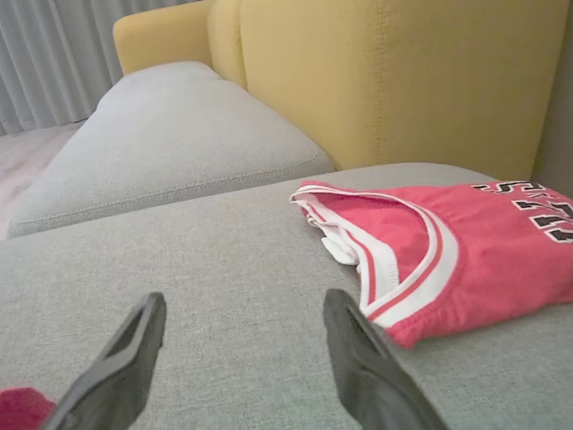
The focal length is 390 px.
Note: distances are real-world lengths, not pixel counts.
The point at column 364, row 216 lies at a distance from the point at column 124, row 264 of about 19.1 cm.
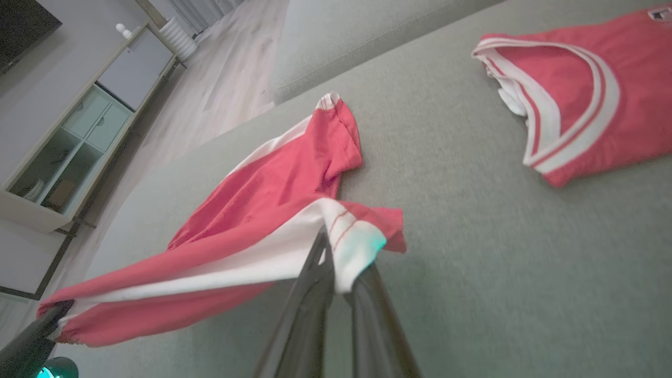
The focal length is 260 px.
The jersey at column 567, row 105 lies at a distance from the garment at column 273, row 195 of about 29.1 cm.
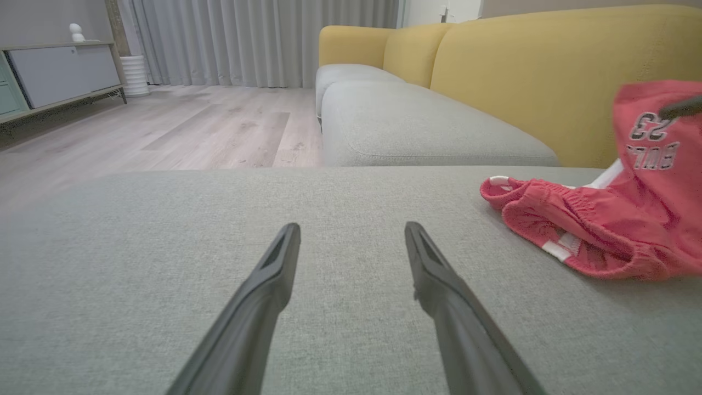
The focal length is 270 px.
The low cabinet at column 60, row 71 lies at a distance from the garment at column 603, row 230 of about 266.3 cm.
